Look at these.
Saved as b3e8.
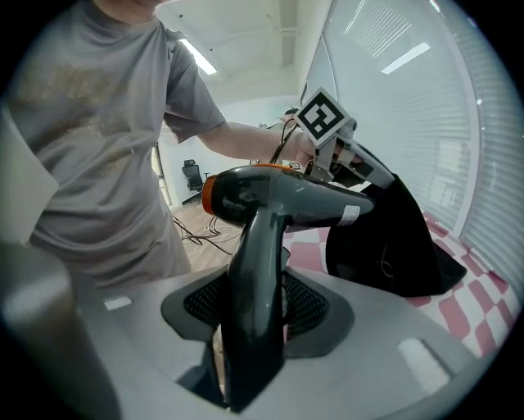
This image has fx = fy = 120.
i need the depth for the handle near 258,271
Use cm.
8.5 cm.
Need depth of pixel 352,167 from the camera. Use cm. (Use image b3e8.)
16.1 cm.
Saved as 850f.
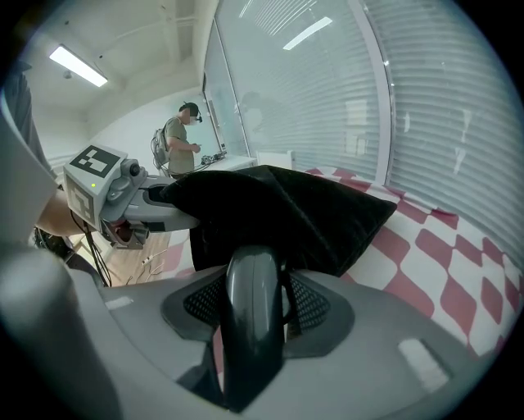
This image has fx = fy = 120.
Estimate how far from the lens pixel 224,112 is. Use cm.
133.3 cm.
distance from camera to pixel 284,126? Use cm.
59.0 cm.
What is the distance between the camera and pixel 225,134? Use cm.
164.5 cm.
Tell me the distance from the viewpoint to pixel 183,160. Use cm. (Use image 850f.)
116.7 cm.
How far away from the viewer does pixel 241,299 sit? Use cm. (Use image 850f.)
8.1 cm.
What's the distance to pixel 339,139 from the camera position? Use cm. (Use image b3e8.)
14.6 cm.
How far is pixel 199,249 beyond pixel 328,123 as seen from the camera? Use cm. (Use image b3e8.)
130.9 cm.
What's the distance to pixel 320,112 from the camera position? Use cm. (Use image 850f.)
38.1 cm.
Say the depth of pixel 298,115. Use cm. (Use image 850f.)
47.9 cm.
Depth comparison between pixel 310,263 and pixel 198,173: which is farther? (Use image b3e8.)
Pixel 198,173.
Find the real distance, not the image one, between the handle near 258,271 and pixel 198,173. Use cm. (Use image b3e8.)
365.4 cm.
